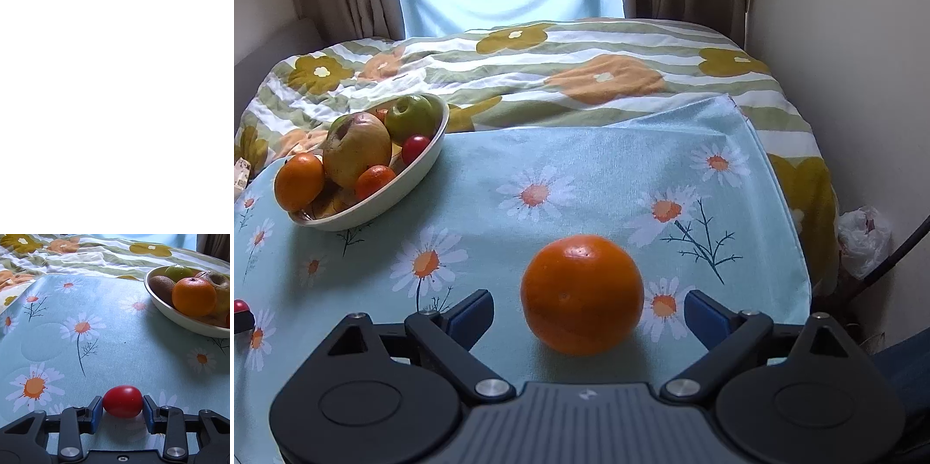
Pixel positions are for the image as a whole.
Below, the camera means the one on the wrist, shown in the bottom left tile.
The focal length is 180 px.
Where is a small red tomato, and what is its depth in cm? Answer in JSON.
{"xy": [123, 401], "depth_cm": 13.8}
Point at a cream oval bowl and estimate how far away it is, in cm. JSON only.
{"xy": [203, 324], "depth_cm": 19.4}
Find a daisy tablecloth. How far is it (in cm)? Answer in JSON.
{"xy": [101, 347], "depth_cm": 21.1}
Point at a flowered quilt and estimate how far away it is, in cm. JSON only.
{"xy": [68, 253], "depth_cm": 91.2}
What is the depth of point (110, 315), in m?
0.249
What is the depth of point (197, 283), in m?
0.183
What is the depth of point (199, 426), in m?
0.091
